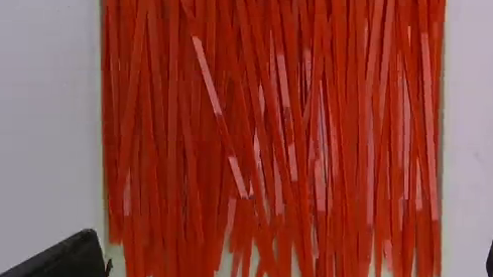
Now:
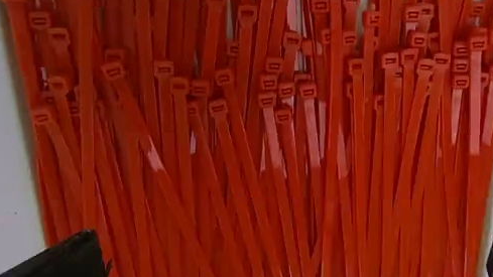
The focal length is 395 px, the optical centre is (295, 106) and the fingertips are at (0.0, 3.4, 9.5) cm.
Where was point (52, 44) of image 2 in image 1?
out of view
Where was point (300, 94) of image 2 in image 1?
out of view
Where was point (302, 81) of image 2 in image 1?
out of view
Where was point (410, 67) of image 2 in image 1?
out of view
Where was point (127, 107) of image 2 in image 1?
out of view
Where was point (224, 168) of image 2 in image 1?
[239, 27]
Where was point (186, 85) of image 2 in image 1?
out of view
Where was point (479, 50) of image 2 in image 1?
out of view
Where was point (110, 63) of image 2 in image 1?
out of view
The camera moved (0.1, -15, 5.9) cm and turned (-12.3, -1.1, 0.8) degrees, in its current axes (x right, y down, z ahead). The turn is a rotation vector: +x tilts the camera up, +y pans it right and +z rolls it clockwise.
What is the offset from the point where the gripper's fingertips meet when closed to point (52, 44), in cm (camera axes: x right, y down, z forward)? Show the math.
Match in image 1: out of view, so can't triangulate
Depth ~ 18.2 cm
Right of the camera = (x - centre x) * depth / focal length = (52 - 295) * 18.2 / 395 = -11.2 cm
Down from the camera = (y - centre y) * depth / focal length = (44 - 106) * 18.2 / 395 = -2.9 cm
Offset = (right, down, depth) - fingertips = (-11.2, -2.9, 18.2) - (0.0, 3.4, 9.5) = (-11.2, -6.3, 8.7) cm
Between the fingers? no
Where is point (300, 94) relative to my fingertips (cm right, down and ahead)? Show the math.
Match in image 1: out of view, so can't triangulate
Depth ~ 20.8 cm
Right of the camera = (x - centre x) * depth / focal length = (300 - 295) * 20.8 / 395 = 0.3 cm
Down from the camera = (y - centre y) * depth / focal length = (94 - 106) * 20.8 / 395 = -0.6 cm
Offset = (right, down, depth) - fingertips = (0.3, -0.6, 20.8) - (0.0, 3.4, 9.5) = (0.3, -4.0, 11.3) cm
Between the fingers? no
